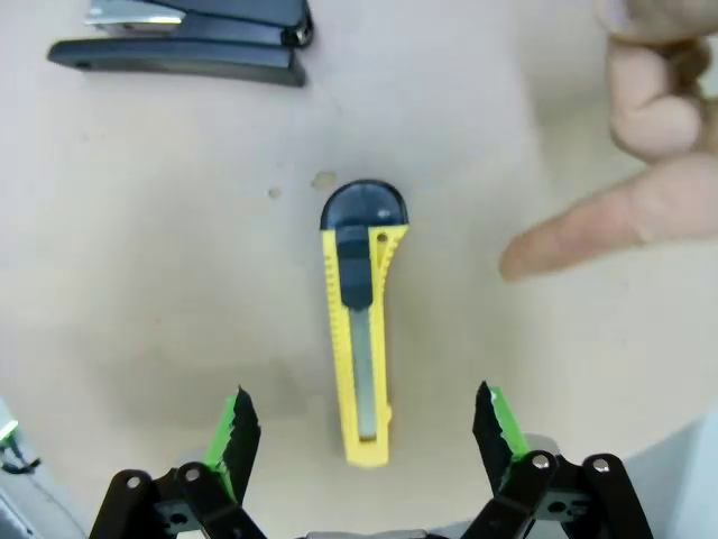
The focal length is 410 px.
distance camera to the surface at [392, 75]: 6.3 inches
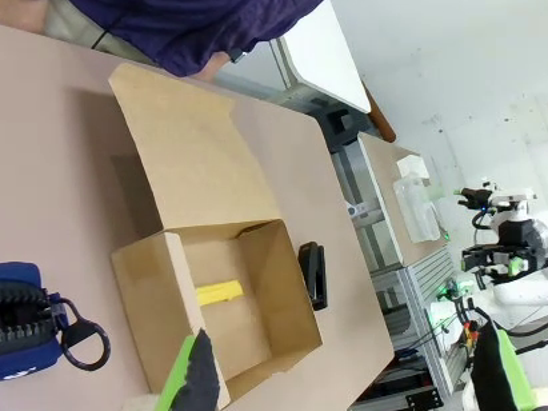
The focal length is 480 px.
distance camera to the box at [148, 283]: 18.5 inches
